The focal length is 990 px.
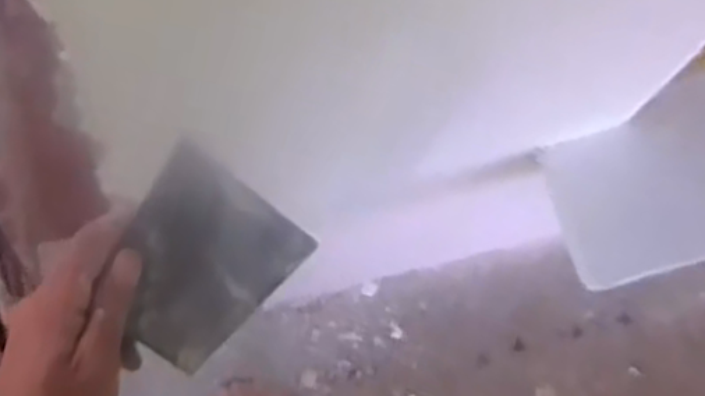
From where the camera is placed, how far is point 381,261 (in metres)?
2.102

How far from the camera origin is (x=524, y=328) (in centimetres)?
210.1

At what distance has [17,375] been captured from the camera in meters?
0.472

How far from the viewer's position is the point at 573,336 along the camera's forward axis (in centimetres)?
209.4

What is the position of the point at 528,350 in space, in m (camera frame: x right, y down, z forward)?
(0.347, 0.300, 2.089)

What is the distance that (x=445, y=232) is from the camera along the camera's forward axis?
2.117m

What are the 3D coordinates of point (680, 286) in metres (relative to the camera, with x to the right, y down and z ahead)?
(0.687, 0.180, 2.229)

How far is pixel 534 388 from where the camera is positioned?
2.072 metres

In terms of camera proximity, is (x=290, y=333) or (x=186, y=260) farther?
(x=290, y=333)

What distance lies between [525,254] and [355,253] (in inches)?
14.06

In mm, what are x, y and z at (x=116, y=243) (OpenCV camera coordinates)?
(-121, 23, 504)

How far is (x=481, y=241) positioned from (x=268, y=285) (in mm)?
1626

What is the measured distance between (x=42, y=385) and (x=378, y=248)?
164.2 centimetres

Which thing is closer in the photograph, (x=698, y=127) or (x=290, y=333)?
(x=698, y=127)

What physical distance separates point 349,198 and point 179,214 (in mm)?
1538

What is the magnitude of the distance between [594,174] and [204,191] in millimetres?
1029

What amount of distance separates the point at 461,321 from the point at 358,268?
0.235 metres

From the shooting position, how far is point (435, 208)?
83.00 inches

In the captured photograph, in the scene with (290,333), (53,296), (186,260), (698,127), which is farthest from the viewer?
(290,333)

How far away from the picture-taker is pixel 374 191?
2067mm

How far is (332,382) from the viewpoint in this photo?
2031 millimetres

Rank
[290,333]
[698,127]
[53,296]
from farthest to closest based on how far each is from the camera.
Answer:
[290,333]
[698,127]
[53,296]

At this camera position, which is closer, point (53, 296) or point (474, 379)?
point (53, 296)
